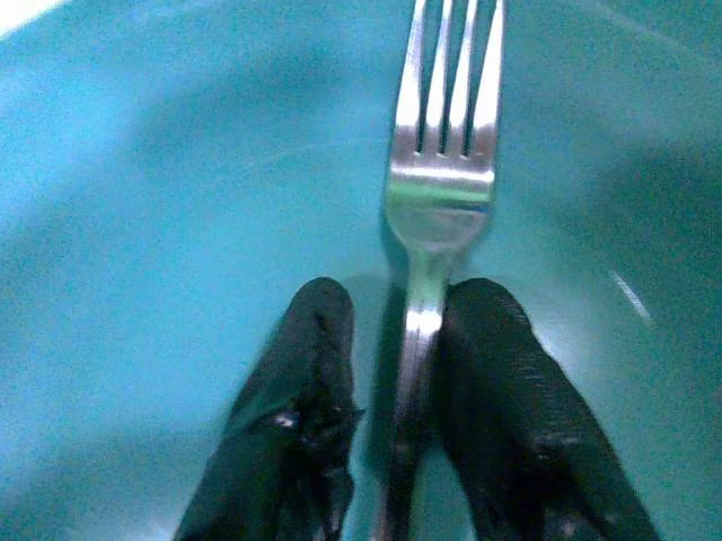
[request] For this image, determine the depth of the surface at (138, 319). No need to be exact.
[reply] 100mm
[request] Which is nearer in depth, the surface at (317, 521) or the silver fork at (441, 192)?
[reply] The surface at (317, 521)
